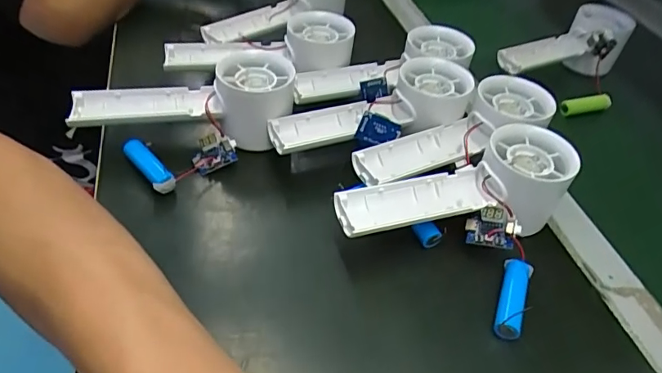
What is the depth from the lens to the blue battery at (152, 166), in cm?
33.8
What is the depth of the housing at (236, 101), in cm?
36.7
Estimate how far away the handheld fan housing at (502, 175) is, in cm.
31.9
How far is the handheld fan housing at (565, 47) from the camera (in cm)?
51.7
